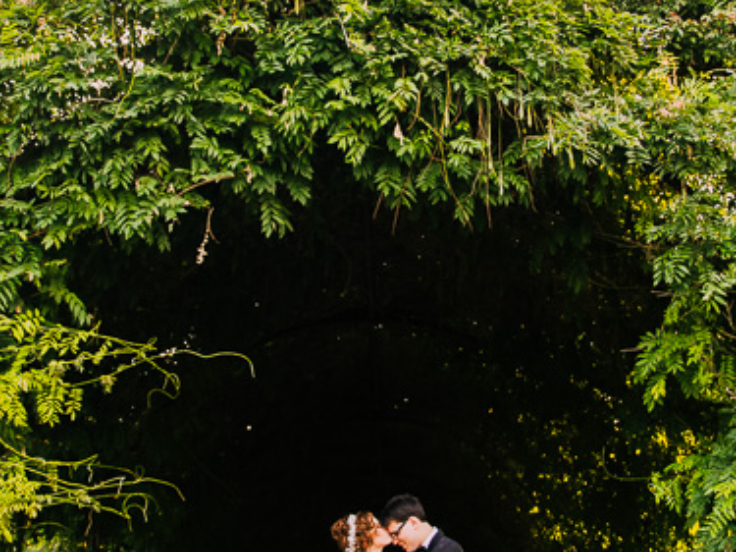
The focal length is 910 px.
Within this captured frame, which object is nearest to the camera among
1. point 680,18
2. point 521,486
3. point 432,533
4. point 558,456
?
point 432,533

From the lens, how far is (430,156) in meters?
5.09

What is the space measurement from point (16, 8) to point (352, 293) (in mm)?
5437

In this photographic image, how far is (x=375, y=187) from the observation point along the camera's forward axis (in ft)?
17.0

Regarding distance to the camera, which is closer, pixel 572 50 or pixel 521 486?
pixel 572 50

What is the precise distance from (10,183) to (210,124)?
3.77 ft

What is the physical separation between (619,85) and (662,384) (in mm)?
1804

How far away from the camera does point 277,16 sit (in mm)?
5313

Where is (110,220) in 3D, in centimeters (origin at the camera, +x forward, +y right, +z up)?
(501, -141, 30)

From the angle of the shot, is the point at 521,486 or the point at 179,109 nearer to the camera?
the point at 179,109

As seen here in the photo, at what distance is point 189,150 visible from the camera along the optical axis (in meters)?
5.23

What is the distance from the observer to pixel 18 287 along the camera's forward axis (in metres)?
5.01

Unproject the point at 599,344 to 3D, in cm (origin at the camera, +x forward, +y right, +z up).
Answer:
(718, 185, -55)

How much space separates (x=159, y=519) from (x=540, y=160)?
6.20 metres

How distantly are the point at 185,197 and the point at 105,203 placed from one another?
1.41ft

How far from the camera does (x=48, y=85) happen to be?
5.00 m

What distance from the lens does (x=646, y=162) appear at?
5026 millimetres

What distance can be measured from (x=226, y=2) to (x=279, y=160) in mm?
920

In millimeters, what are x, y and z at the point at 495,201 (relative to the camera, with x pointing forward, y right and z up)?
(5157, 727, 424)

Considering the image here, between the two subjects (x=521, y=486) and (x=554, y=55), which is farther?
(x=521, y=486)

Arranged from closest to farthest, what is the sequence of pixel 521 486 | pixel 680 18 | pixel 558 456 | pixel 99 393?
pixel 680 18 < pixel 99 393 < pixel 558 456 < pixel 521 486

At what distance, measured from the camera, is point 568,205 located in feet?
19.2

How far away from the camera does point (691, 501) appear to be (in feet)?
15.8
